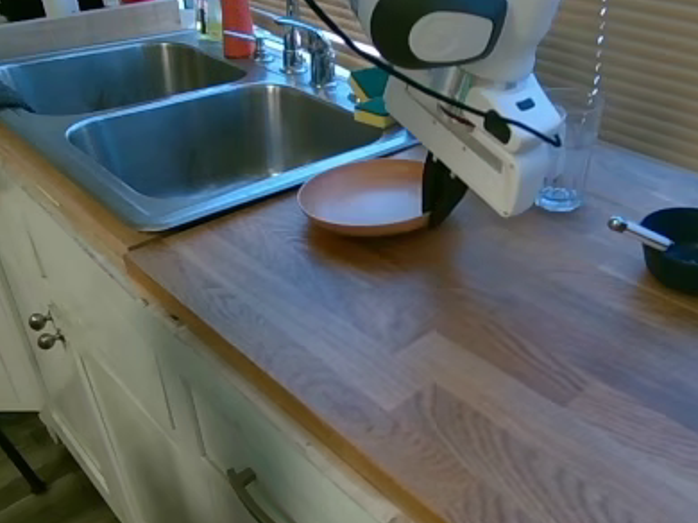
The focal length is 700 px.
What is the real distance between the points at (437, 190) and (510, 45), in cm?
20.3
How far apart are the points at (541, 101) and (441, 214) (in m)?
0.18
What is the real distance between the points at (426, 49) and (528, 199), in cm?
18.8
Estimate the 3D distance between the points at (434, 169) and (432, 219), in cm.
6.1
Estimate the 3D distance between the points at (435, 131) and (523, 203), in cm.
11.9
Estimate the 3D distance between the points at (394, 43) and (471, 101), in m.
0.11
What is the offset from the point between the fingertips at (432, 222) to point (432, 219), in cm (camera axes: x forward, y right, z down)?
-1.9, 0.0, -0.3
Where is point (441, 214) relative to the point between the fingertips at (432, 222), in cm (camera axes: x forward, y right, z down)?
-3.1, 1.0, -0.8
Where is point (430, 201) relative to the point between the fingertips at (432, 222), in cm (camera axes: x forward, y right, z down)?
-2.9, -0.2, -2.2
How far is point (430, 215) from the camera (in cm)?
77.0
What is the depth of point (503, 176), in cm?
65.6
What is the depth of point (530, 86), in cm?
64.1
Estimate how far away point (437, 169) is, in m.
0.73
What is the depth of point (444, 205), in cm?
74.5
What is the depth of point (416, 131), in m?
0.72
